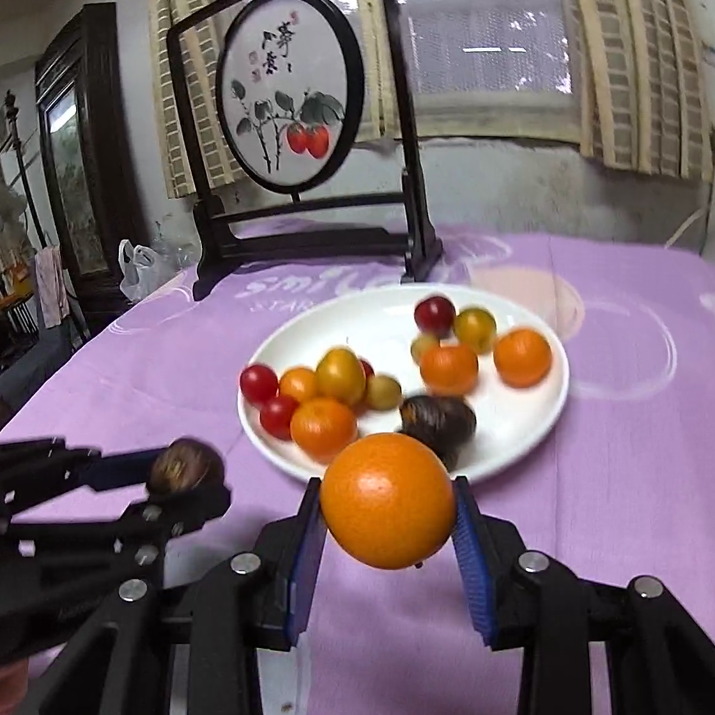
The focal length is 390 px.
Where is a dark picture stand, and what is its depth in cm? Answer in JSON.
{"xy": [223, 253], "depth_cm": 57.8}
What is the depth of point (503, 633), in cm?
6.2
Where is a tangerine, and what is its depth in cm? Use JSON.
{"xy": [387, 501], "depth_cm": 9.7}
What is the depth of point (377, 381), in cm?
28.7
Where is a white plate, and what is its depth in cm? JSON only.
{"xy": [372, 322], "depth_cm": 39.1}
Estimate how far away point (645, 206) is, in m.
0.806
